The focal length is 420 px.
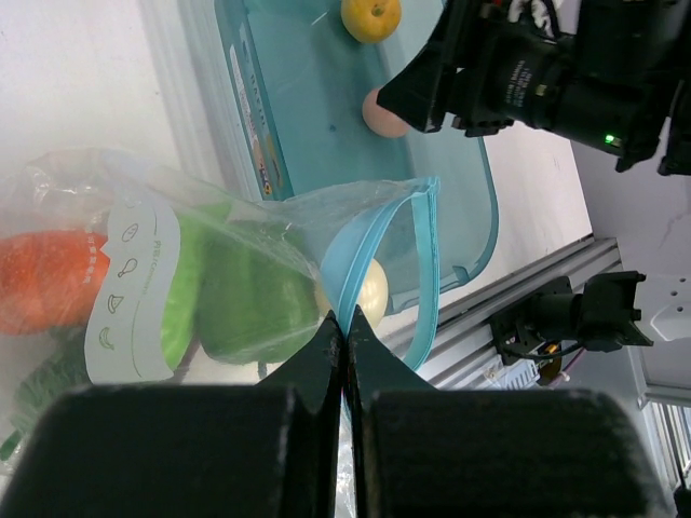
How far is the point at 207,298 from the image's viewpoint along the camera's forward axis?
25.2 centimetres

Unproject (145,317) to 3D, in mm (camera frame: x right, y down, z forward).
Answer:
(-102, 28, 210)

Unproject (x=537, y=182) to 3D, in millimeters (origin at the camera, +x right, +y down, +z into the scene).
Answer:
(288, -122, 642)

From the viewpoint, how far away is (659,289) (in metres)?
0.453

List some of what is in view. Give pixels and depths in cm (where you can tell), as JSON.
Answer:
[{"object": "pepper", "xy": [255, 303], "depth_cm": 23.6}, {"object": "light blue zipper", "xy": [429, 271]}]

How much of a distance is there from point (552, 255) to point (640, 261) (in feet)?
0.750

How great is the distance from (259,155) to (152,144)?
8.3cm

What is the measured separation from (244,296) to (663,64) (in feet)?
0.879

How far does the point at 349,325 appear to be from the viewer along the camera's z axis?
12.4cm

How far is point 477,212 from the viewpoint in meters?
0.438

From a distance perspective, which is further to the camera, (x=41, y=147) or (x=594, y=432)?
(x=41, y=147)

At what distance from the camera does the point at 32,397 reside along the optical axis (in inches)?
10.32

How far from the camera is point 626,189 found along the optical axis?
0.735m

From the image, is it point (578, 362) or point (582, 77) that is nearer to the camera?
point (582, 77)

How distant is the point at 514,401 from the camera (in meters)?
0.034

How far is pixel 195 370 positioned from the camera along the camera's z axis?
0.322 m

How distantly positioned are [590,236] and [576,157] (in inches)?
6.10

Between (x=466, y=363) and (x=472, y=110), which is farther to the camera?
(x=466, y=363)
